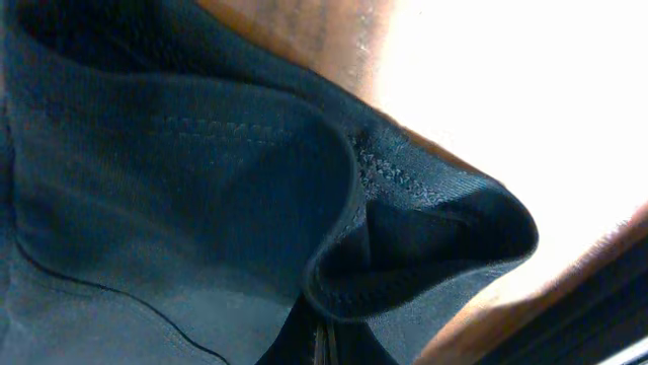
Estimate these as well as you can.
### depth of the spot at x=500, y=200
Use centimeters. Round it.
8

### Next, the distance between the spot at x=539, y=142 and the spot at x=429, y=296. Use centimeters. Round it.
5

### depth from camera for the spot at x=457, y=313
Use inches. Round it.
4

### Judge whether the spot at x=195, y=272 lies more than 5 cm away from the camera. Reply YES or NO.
YES

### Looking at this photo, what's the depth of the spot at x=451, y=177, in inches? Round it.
3

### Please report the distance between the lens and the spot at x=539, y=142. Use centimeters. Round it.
7

